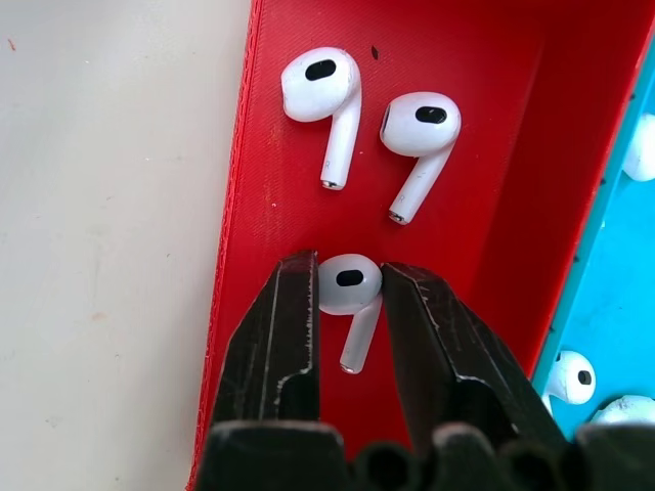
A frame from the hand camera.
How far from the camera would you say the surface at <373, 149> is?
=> 10.3 cm
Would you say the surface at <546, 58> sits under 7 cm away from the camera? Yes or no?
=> no
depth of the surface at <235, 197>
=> 10.3 cm
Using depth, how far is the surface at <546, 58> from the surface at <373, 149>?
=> 4.8 cm
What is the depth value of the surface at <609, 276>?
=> 12.1 cm
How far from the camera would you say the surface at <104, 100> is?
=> 9.7 cm
